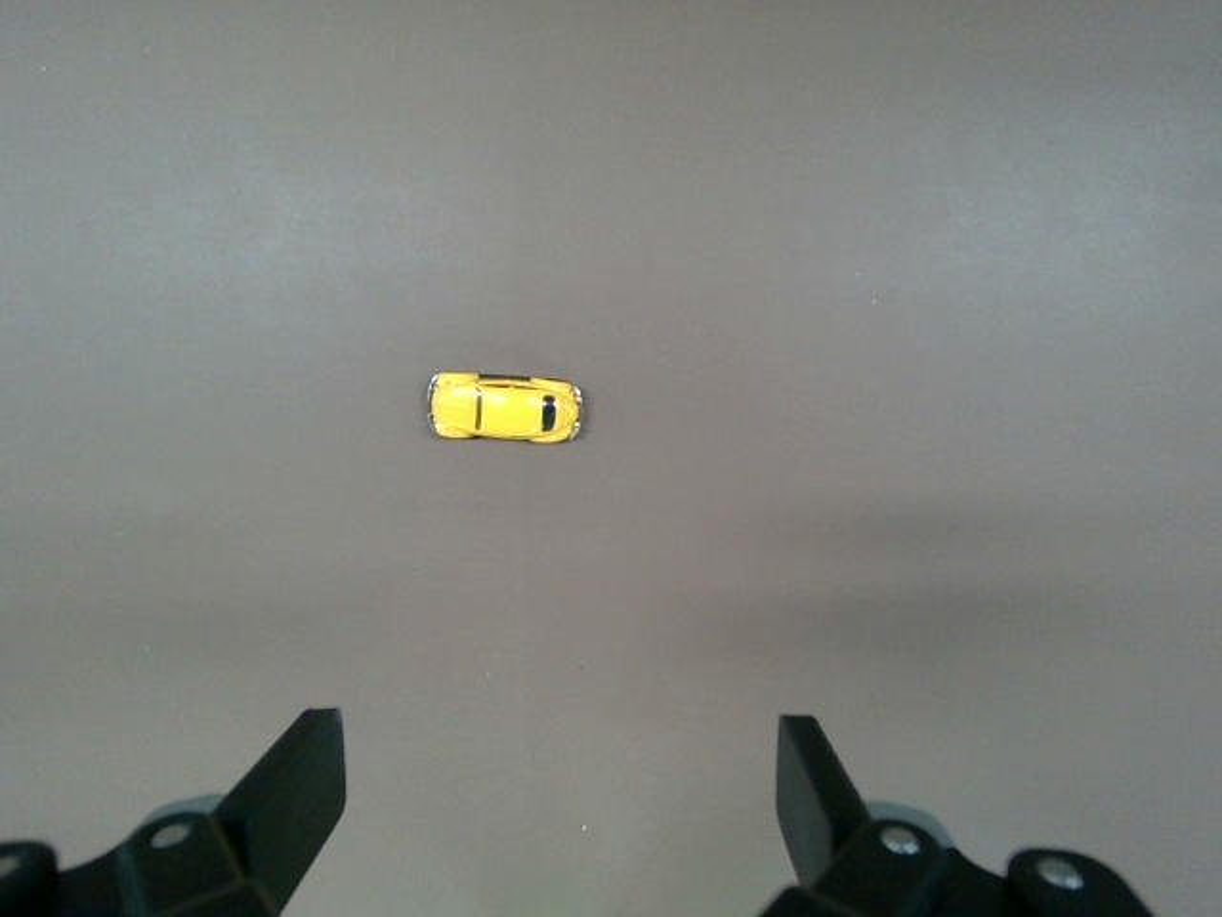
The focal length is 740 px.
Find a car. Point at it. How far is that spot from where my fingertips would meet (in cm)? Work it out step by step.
Where the fingertips would meet: pixel (567, 730), depth ≈ 16.4 cm
Car: pixel (506, 405), depth ≈ 51.6 cm
Ahead = object depth - fingertip depth = 51.6 - 16.4 = 35.2 cm
Right of the fingertips ≈ -6.5 cm
Down from the fingertips ≈ -9.8 cm
Straight-line distance = √(ahead² + right² + down²) = √(35.2² + (-6.5)² + (-9.8)²) = 37.1 cm
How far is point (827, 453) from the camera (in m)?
0.559
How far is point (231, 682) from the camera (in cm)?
58.6
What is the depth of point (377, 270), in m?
0.535
